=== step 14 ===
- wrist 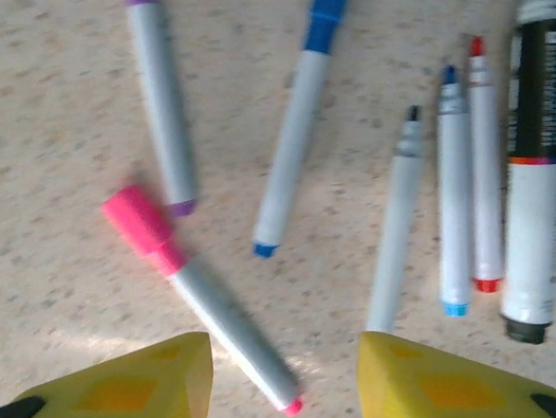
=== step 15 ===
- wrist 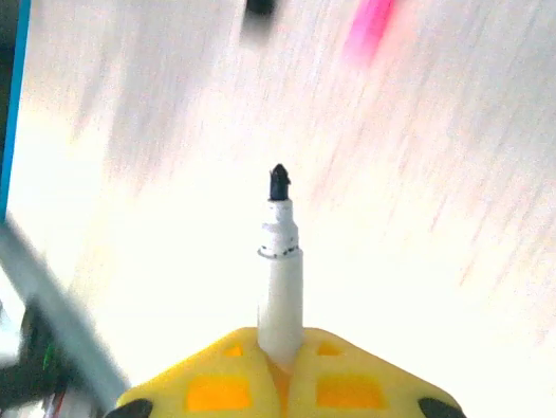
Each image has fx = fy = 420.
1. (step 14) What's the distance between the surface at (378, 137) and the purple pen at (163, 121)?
0.077 m.
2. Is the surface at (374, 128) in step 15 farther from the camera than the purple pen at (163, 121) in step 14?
Yes.
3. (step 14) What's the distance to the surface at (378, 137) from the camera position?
0.147 m.
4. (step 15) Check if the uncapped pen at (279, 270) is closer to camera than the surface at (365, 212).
Yes.
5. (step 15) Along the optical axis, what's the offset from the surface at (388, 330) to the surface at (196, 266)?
0.097 m.
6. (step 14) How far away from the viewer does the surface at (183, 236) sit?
0.158 m.
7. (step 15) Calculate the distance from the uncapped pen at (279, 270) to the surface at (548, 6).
0.147 m.
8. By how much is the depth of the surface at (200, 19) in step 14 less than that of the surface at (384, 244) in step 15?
0.052 m.
